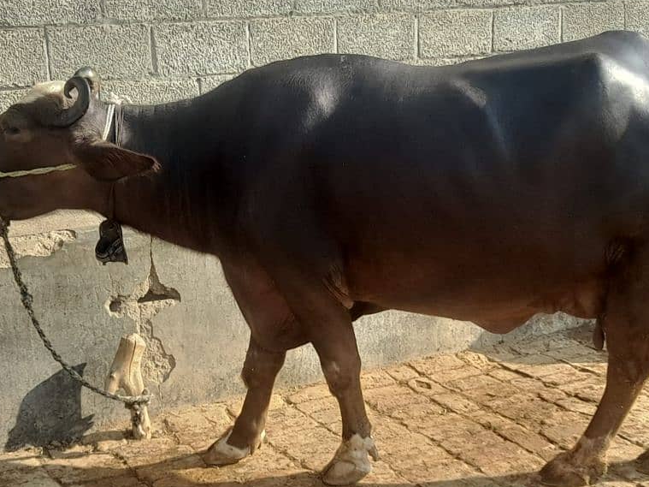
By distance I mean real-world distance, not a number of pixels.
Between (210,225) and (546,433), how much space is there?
191 cm

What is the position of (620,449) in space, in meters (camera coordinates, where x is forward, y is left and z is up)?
(4.25, -1.35, -0.94)

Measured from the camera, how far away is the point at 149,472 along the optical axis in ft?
14.0

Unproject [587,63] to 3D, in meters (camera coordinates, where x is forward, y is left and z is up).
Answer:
(3.69, -1.04, 0.71)

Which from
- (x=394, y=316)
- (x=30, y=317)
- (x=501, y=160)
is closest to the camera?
(x=501, y=160)

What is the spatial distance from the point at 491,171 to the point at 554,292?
59cm

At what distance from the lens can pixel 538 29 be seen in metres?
5.88

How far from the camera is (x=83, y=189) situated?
3.90 m

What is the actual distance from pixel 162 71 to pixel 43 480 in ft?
7.20

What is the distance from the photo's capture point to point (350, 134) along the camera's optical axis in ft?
12.2

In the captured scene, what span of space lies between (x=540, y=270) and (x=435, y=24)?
236 cm

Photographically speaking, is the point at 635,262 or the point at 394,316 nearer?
the point at 635,262

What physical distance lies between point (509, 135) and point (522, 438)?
1580 mm

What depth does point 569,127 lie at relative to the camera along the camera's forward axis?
361 centimetres

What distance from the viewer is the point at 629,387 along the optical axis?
3912mm

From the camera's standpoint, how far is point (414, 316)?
18.2ft

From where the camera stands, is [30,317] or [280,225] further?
[30,317]

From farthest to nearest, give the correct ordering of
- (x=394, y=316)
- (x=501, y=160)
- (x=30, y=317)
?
(x=394, y=316) > (x=30, y=317) > (x=501, y=160)

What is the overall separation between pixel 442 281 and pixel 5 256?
2.14 meters

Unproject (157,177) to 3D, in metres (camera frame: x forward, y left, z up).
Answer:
(3.92, 0.70, 0.27)

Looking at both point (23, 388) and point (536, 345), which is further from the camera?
point (536, 345)

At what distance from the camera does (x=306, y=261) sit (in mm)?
3729

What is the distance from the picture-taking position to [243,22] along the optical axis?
5.17m
